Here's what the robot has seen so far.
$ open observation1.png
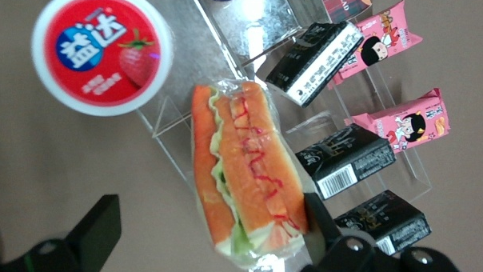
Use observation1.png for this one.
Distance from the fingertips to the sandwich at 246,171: 26 mm.
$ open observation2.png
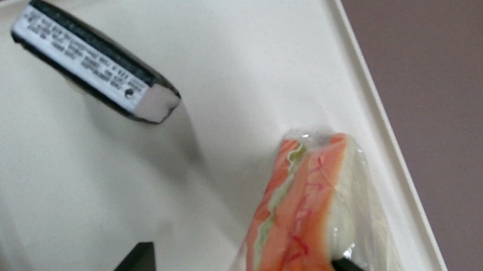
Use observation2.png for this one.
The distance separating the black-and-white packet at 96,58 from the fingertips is 119 mm.
